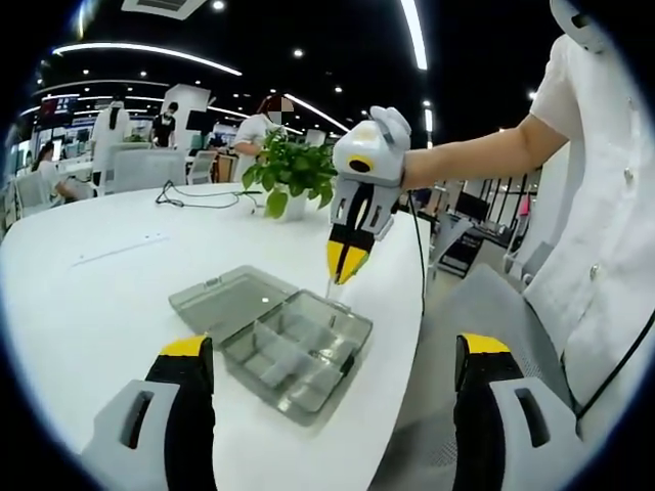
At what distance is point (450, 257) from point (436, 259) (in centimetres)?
174.4

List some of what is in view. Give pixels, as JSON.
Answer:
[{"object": "box", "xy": [292, 343]}]

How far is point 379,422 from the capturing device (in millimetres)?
172

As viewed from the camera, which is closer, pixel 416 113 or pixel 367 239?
pixel 367 239

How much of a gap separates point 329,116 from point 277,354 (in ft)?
19.45

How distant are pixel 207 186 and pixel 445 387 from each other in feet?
4.12

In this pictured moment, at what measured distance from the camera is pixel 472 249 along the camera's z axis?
8.195 feet

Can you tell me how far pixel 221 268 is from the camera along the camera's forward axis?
38.0cm

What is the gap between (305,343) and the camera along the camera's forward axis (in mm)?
272

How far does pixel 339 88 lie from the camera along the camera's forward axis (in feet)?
12.26

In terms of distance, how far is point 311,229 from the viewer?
0.74 meters

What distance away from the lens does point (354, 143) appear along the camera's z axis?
0.649 ft

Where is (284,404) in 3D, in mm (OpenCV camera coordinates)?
(-50, 166, 175)

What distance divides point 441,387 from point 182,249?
0.54m

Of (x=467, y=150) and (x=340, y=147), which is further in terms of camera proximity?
(x=467, y=150)

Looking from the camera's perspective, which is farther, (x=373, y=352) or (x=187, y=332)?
(x=373, y=352)

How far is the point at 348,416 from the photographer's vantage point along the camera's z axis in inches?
6.97

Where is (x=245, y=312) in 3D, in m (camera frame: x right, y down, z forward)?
(-0.116, 0.091, 0.261)
